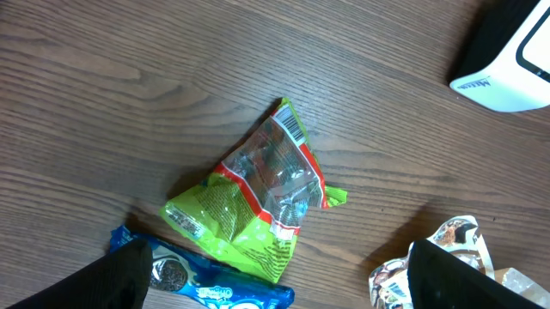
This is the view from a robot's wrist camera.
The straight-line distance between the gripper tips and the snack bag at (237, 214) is 0.175 m.
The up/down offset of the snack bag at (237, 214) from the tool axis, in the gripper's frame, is 0.094 m down.
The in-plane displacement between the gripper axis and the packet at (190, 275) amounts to 0.081 m to the left and 0.146 m down.
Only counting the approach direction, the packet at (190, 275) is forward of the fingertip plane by 0.115 m.
